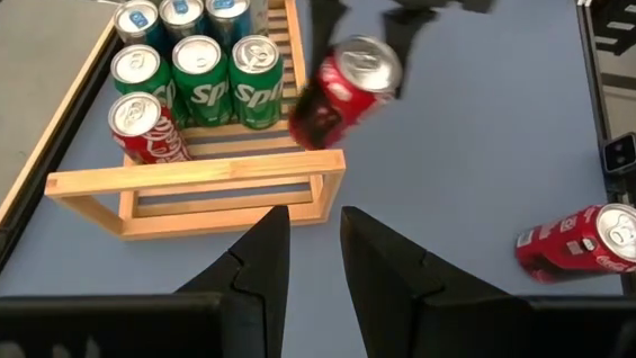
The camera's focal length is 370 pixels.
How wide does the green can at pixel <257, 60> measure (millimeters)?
59 millimeters.
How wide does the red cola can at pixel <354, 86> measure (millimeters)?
55 millimeters.
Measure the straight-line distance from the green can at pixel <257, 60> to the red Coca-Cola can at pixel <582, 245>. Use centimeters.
37.6 centimeters.
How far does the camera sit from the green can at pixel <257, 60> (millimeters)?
410 millimeters.
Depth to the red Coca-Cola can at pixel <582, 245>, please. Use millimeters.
345 millimeters.
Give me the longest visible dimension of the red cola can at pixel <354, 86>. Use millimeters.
112 millimeters.
